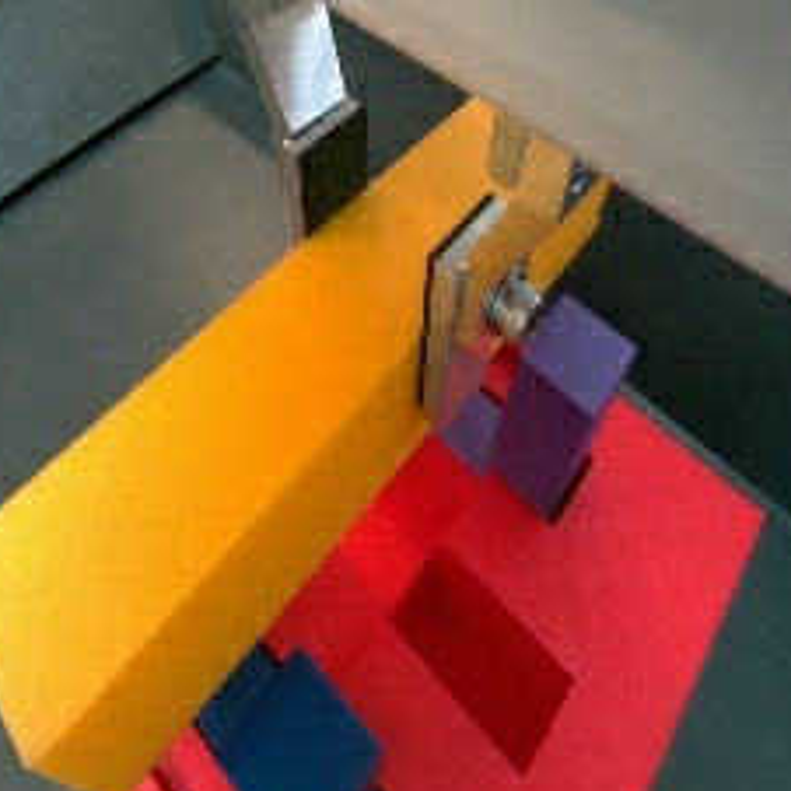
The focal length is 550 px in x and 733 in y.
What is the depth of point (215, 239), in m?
0.367
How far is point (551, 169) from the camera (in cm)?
9.6
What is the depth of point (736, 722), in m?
0.243
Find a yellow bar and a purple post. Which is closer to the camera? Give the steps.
Yellow bar: pixel (117, 589), depth ≈ 9.3 cm
Purple post: pixel (568, 376), depth ≈ 18.3 cm
Compare the depths: 9.3 < 18.3
Closer to the camera: yellow bar
